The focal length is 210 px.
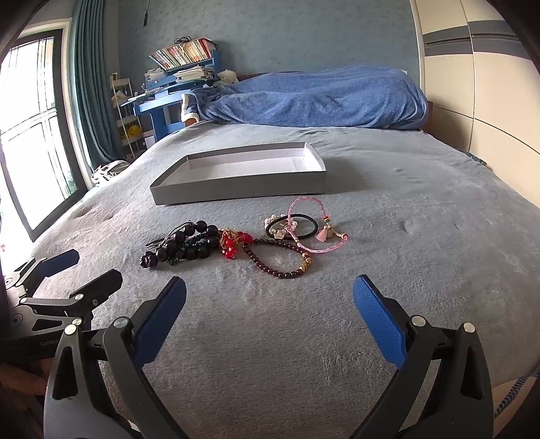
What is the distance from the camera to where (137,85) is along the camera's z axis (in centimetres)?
156.5

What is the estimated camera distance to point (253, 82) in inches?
46.26

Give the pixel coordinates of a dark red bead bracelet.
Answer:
(280, 262)

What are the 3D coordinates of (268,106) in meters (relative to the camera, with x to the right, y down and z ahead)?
(0.008, -0.618, 0.994)

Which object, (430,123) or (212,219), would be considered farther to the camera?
(430,123)

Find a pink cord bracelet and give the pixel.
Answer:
(307, 220)

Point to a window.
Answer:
[30, 118]

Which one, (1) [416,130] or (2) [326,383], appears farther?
(1) [416,130]

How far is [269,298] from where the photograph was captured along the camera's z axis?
6.55 inches

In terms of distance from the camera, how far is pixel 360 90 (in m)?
0.86

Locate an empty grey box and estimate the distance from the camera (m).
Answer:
(236,189), 0.310 m

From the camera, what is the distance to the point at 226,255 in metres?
0.21

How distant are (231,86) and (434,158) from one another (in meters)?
1.32

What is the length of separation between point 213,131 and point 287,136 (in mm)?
423

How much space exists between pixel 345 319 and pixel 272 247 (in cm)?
11.0

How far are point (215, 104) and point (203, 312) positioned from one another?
1.17 meters

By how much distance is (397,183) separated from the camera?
1.087ft

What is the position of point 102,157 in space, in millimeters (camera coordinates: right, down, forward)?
(-1566, -609, 1435)

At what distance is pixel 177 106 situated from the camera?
176.2cm

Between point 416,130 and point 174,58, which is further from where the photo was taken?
point 174,58

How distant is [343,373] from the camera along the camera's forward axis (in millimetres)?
105
